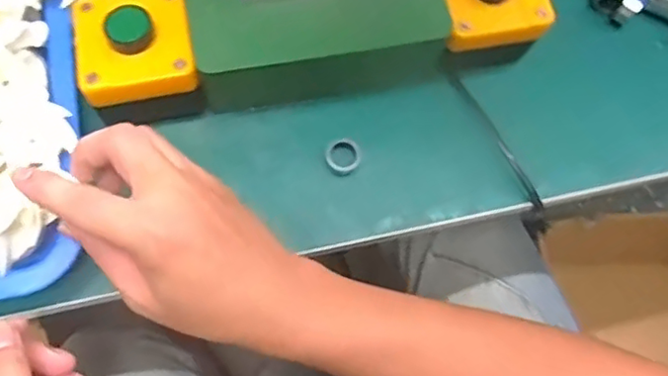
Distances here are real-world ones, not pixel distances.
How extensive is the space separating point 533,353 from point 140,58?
0.27m

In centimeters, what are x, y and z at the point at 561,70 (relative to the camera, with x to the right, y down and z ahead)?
(18.6, -9.8, 50.5)

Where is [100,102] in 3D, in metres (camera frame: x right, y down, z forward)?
(-0.138, -0.051, 0.349)

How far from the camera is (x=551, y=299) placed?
1.935 ft

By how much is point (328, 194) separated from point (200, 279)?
123mm

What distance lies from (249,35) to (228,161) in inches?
3.35

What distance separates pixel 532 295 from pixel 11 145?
45.3 centimetres

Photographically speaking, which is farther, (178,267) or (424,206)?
(424,206)

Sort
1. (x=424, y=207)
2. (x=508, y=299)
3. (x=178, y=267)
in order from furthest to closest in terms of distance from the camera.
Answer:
(x=508, y=299)
(x=424, y=207)
(x=178, y=267)

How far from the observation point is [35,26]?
0.37 metres

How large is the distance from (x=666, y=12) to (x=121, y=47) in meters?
0.38

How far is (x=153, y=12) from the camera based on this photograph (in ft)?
1.17

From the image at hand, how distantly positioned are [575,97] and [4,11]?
17.05 inches

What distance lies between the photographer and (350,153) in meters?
0.40

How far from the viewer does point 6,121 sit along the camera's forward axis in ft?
1.09

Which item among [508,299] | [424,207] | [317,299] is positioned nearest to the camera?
[317,299]

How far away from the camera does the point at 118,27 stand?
1.146ft

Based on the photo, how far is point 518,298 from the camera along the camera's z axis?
22.33 inches

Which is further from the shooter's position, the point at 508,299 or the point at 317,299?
the point at 508,299

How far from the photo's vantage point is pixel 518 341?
0.34 metres

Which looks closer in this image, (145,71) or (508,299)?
(145,71)

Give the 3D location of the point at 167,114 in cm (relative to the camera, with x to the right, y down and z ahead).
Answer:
(-11.0, -4.9, 39.4)

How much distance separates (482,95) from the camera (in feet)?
1.77
